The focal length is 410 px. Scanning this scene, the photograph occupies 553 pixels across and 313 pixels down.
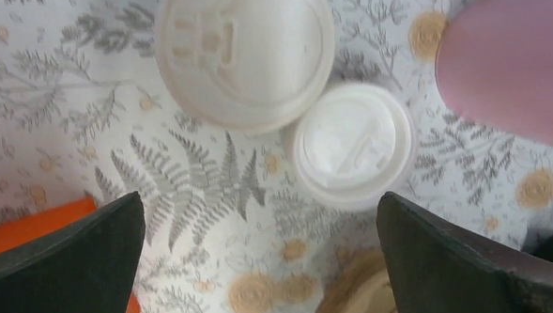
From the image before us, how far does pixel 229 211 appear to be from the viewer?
0.34 meters

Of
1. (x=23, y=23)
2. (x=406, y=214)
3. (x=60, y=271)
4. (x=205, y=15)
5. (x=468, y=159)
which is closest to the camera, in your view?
(x=60, y=271)

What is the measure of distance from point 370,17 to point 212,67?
0.577 ft

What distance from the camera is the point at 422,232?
0.355ft

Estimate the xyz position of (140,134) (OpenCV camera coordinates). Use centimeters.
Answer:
(-10.4, -1.7, 30.7)

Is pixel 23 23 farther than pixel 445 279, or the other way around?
pixel 23 23

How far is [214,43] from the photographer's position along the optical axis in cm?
18.7

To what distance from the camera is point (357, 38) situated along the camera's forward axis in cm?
31.8

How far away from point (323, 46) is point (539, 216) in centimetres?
32.2

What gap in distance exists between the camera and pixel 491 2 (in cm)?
30.7

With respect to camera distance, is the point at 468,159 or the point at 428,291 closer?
the point at 428,291

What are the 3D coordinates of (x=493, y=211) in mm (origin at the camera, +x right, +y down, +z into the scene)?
(201, 51, 383)

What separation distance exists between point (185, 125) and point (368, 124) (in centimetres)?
13.7

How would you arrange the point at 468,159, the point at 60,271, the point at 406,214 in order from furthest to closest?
the point at 468,159 → the point at 406,214 → the point at 60,271

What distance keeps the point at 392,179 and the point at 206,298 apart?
189 millimetres

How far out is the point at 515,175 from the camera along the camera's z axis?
37.8 centimetres

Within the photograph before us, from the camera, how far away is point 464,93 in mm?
314

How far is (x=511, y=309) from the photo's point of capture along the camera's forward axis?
0.233 ft

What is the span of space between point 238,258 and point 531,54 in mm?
259

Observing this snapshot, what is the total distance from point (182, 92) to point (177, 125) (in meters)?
0.12

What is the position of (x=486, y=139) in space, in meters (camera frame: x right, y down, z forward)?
(0.185, -0.015, 0.363)

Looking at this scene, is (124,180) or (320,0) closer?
(320,0)

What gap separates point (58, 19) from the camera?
0.905ft
